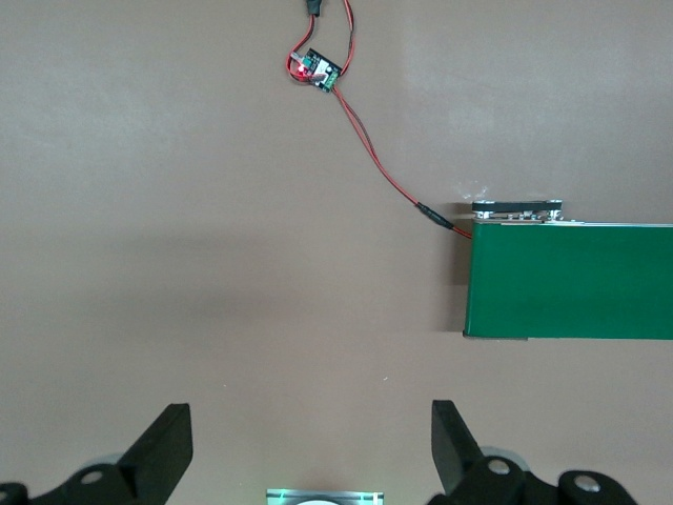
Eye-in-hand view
1. The surface at (218,411) vs the surface at (558,57): is the first one nearer the camera? Return a boolean.
False
2. Please verify whether the lens is less than 100 cm from the surface at (60,367). Return a boolean.
True
3. how far between the surface at (301,427) and the surface at (367,323)
Give it in centimetres.
Approximately 20.6 cm
